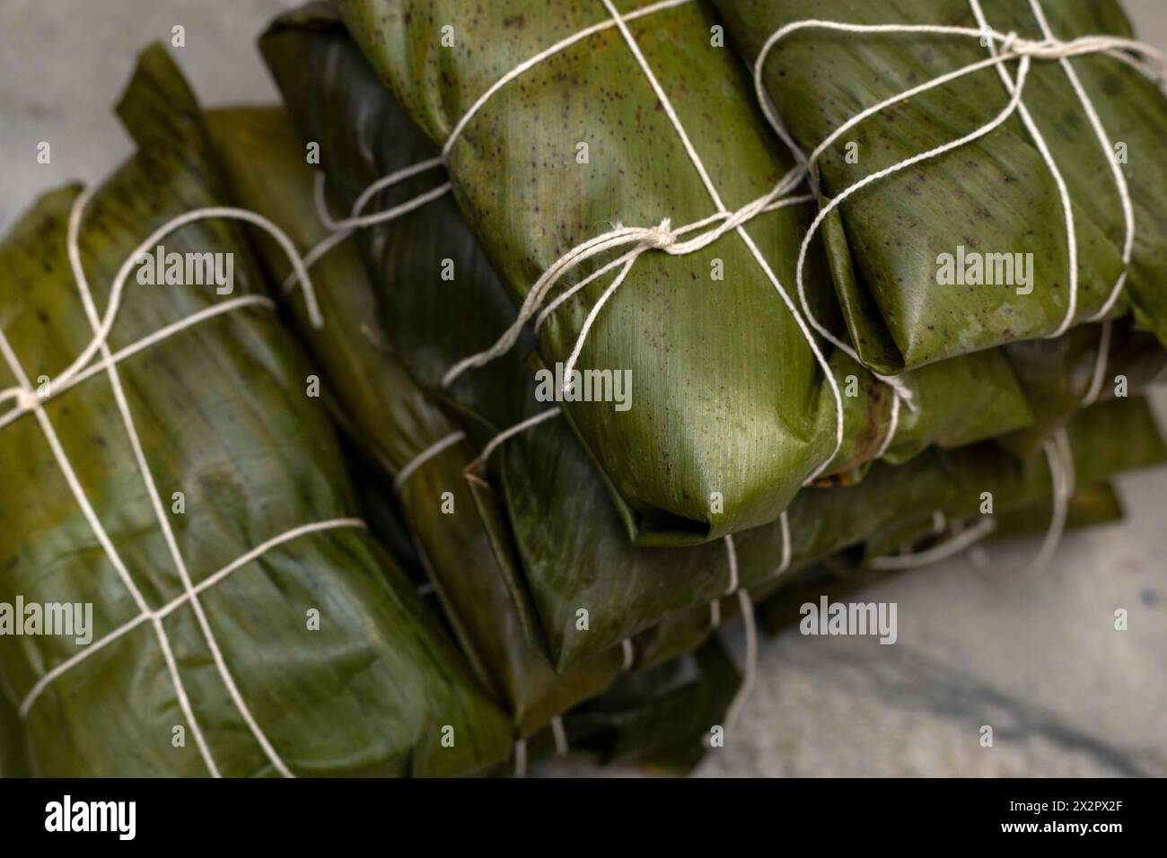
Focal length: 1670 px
Operator: The green banana leaf wrapper at [399, 425]: how long?
Robot: 180 mm
Operator: Please tell me the depth of the green banana leaf wrapper at [399, 425] as seen from the camera.
Robot: 440 mm
